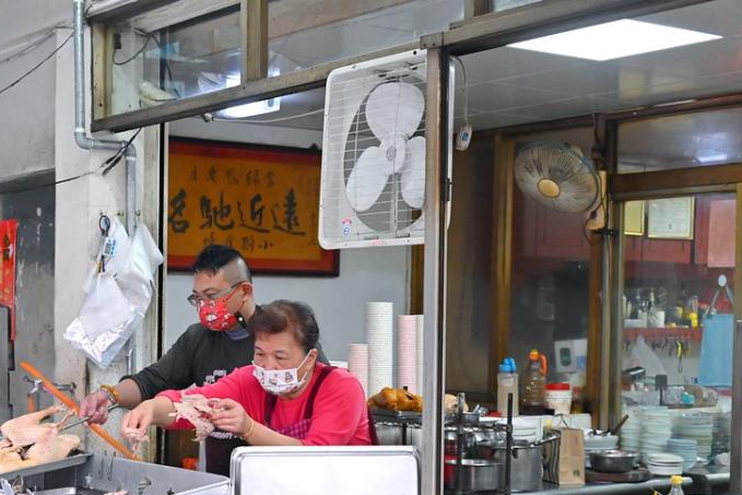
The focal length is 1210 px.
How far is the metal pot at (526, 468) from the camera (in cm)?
562.5
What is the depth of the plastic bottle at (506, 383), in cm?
707.4
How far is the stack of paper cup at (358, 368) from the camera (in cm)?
705.9
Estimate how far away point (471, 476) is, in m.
5.410
